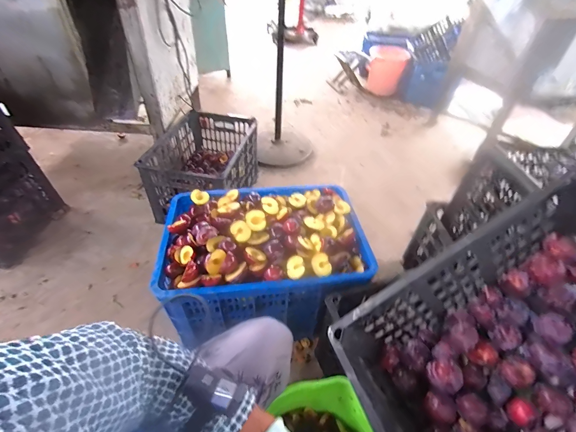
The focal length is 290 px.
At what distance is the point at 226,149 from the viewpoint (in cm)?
145.1

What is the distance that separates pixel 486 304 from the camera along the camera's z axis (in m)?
0.598

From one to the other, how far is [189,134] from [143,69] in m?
0.360

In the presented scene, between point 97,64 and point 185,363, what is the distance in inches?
48.85

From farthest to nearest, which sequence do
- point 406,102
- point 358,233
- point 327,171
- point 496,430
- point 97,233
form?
point 406,102 > point 327,171 > point 97,233 > point 358,233 > point 496,430

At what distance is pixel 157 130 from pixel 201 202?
21.62 inches

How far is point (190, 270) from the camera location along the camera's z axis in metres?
0.659

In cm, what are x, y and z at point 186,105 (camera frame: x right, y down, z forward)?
(-55.5, -60.1, 157.1)

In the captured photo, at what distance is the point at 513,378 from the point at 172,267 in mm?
728

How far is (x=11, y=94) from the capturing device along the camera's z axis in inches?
42.64

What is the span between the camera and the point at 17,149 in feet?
3.162

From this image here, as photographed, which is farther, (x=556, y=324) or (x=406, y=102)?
(x=406, y=102)

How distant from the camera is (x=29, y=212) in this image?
1.046 meters

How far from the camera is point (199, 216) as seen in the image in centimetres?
84.4

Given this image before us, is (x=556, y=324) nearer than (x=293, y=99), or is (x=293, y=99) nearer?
(x=556, y=324)

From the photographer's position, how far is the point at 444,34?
7.176ft

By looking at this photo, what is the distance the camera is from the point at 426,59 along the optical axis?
7.222 ft

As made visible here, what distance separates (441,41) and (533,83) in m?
1.231

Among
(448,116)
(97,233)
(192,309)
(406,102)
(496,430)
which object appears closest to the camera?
(496,430)

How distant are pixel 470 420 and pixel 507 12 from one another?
1.487 metres

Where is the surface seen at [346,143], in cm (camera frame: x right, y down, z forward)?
(37.3, -46.4, 183.4)

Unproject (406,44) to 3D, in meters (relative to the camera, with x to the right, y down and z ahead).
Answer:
(0.964, -1.402, 2.352)

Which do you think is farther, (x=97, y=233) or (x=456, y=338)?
(x=97, y=233)
